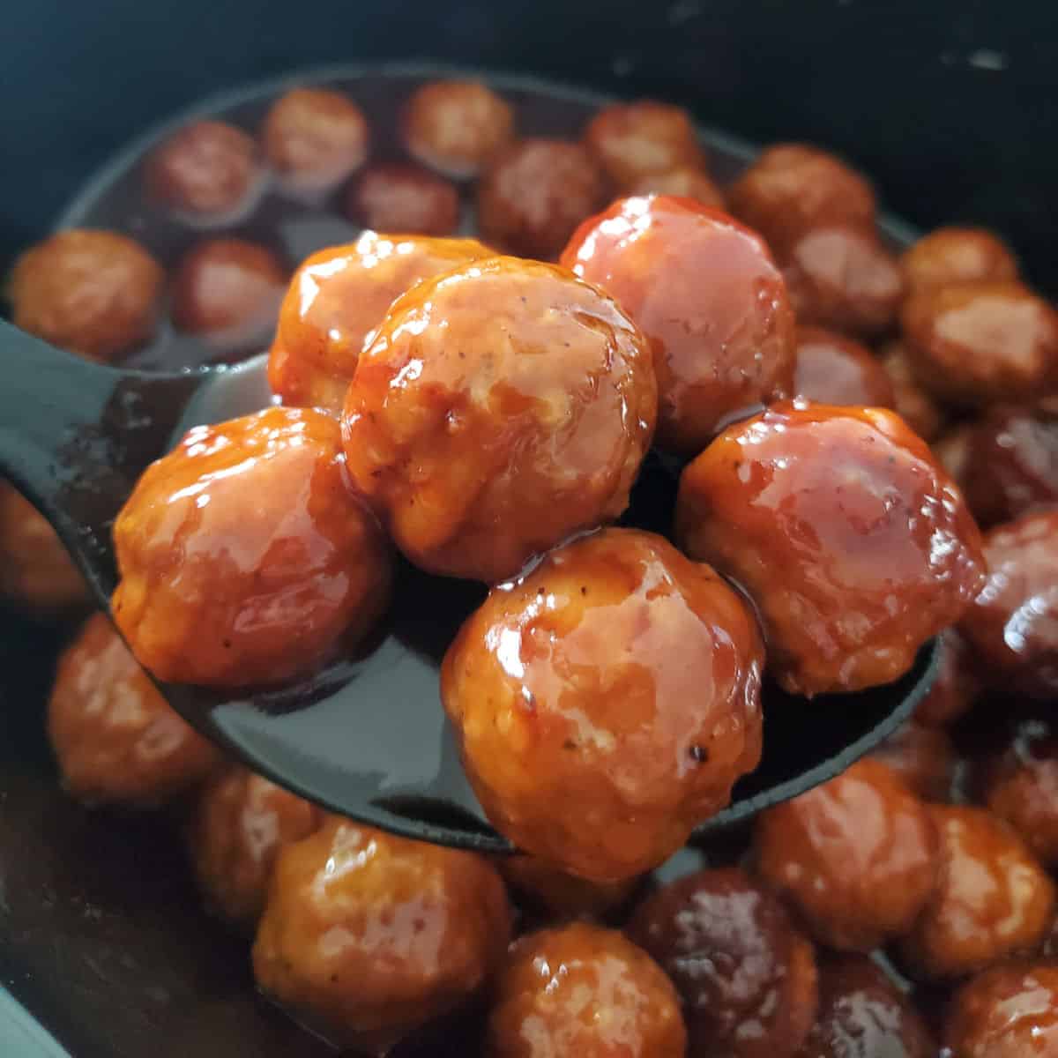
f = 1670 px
**Question:** which one is more distant the point at 32,875 or the glazed meatball near 575,688
**Answer:** the point at 32,875

**Question:** Depth of the point at 497,729 from the viewer?
**Answer:** approx. 13.4 cm

**Question:** Estimate how far from the lens the point at 201,564 is.
**Answer:** approx. 14.0 cm

**Question:** How far does the point at 780,534 lie from the point of view of this shot?
**Answer:** approx. 14.1 cm

**Question:** How far apart, point to point, are the point at 497,729 and the glazed meatball near 575,688?
**Answer:** approx. 0.8 cm

